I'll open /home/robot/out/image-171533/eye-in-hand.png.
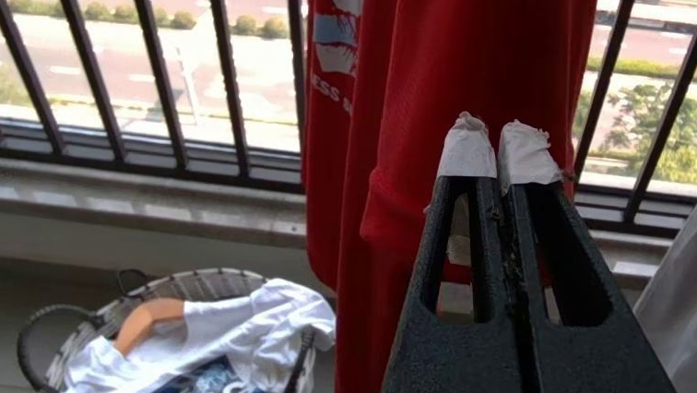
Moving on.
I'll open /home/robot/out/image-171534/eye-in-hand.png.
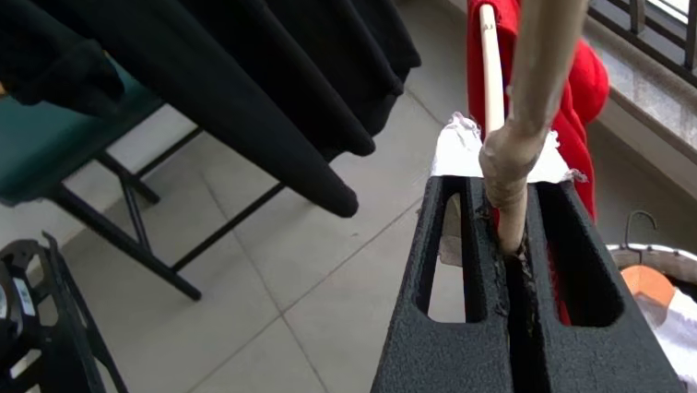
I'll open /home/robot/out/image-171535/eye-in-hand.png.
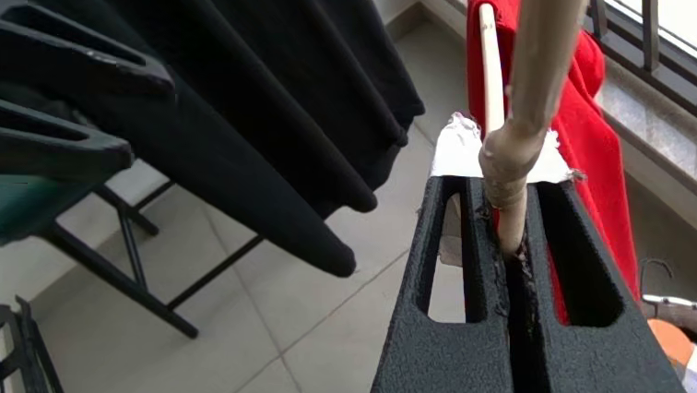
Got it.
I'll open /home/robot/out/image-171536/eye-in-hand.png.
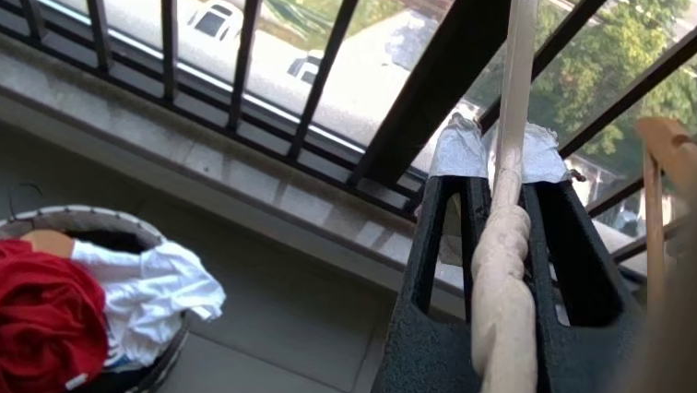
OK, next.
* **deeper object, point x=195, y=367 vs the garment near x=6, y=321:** point x=195, y=367
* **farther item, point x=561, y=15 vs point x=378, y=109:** point x=378, y=109
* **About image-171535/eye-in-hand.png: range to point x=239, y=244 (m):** 1.66
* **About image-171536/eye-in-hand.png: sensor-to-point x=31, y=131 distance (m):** 1.38
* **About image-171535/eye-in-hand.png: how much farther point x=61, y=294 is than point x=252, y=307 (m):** 0.38
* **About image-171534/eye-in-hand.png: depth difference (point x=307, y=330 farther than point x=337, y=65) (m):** 0.56
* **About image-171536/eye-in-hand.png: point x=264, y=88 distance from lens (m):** 1.16
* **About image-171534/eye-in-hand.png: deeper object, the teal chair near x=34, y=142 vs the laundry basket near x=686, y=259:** teal chair
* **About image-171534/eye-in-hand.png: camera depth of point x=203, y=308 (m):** 1.60
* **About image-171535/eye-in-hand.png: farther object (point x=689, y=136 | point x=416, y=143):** point x=416, y=143
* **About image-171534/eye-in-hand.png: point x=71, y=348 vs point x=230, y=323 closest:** point x=71, y=348
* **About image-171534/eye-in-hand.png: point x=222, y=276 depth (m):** 1.62
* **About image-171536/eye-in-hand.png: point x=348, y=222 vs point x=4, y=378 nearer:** point x=4, y=378
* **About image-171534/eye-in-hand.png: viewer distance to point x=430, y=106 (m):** 1.63
